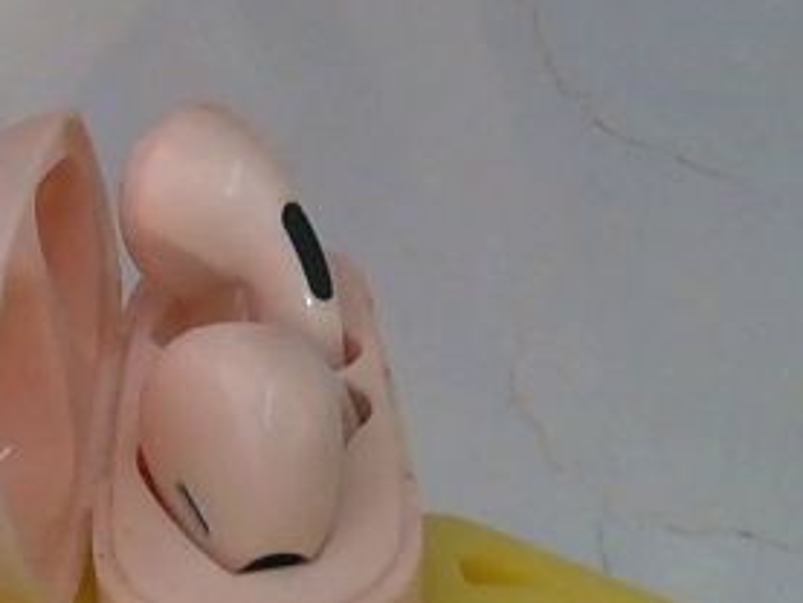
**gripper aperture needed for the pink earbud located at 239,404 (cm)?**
1.3 centimetres

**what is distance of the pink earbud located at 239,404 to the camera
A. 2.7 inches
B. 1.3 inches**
A. 2.7 inches

